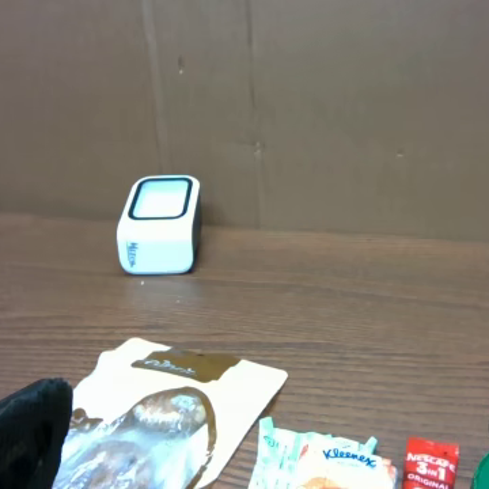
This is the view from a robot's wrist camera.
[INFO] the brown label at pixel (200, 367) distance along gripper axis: 22 centimetres
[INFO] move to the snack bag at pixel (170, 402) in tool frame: Left: 9 centimetres, then down: 18 centimetres, then forward: 19 centimetres
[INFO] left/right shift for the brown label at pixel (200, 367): Left: 7 centimetres
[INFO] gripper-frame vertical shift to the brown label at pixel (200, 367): Down: 18 centimetres
